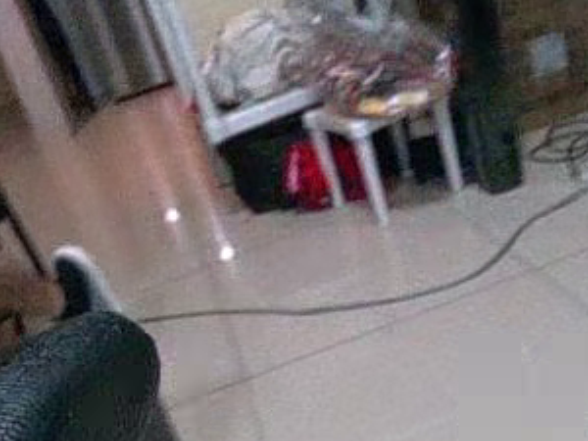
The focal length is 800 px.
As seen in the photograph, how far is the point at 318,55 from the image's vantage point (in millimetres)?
1750

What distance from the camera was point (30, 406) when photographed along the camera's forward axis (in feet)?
0.23

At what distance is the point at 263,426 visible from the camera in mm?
1241

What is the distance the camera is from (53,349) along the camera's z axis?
0.08 m

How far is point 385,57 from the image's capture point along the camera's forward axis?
5.435 feet

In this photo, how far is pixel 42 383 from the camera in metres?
0.07

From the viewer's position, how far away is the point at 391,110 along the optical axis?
1669mm

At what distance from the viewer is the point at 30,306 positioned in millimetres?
1351
